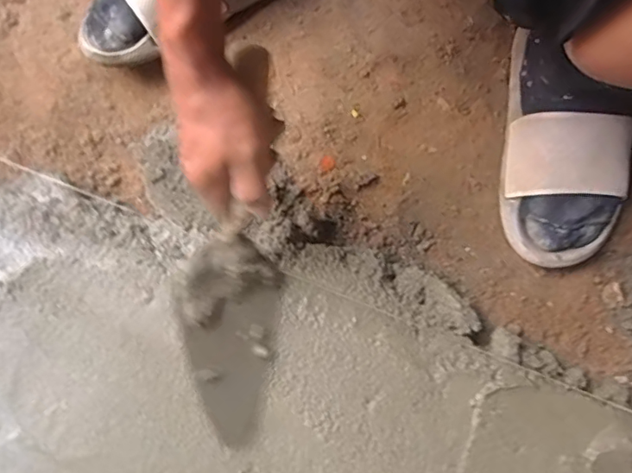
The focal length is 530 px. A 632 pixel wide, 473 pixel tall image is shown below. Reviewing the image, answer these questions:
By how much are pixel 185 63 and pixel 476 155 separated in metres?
0.312

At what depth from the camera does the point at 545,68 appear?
46.3 cm

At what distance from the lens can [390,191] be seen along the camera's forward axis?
1.684 feet

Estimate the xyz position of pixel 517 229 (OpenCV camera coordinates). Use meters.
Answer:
(0.184, -0.007, 0.479)

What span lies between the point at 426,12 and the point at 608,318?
1.182ft

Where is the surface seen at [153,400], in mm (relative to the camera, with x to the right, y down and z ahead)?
(-133, 135, 431)

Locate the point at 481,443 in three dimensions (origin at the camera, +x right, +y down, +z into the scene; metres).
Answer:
(0.134, 0.167, 0.425)

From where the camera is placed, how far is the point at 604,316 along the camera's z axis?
1.584 ft

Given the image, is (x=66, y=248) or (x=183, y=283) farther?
(x=66, y=248)

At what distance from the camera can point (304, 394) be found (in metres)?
0.435

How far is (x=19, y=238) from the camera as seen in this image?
46.5cm

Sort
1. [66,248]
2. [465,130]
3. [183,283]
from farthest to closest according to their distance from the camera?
[465,130] → [66,248] → [183,283]

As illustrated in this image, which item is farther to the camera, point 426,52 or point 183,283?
point 426,52

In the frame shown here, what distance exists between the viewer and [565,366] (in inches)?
18.33

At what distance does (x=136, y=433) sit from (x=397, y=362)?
0.220 m

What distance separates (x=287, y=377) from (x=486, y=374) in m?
0.167

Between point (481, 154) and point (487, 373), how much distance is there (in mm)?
217

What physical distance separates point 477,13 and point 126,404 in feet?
1.694

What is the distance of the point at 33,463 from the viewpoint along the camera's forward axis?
0.417 m

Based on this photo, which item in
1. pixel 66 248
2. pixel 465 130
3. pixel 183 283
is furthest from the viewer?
pixel 465 130

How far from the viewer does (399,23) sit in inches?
22.20

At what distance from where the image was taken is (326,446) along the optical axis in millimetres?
424

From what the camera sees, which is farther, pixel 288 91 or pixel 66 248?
pixel 288 91
